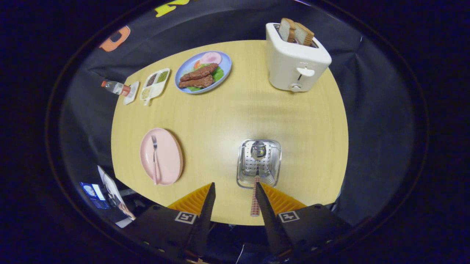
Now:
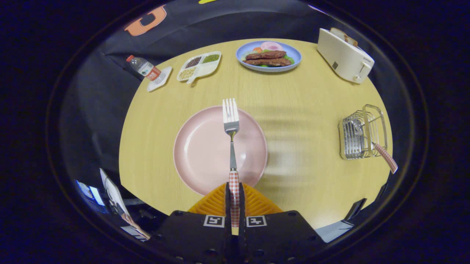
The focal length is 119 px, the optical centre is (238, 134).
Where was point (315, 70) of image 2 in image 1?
[245, 82]
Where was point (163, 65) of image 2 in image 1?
[134, 77]
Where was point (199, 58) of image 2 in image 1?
[155, 75]
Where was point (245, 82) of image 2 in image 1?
[178, 104]
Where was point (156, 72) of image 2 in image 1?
[126, 90]
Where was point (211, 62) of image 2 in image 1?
[161, 82]
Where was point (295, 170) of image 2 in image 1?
[204, 174]
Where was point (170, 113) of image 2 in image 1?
[138, 126]
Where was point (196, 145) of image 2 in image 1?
[151, 151]
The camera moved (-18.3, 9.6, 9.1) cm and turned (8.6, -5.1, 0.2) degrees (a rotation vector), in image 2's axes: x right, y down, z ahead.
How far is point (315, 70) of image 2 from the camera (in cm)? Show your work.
Match in image 1: (245, 82)
Lens distortion: too large to triangulate
Depth by eye ≈ 24.9 cm
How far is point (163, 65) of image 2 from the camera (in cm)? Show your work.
Match in image 1: (134, 77)
Lens distortion: too large to triangulate
Depth by eye ≈ 42.9 cm
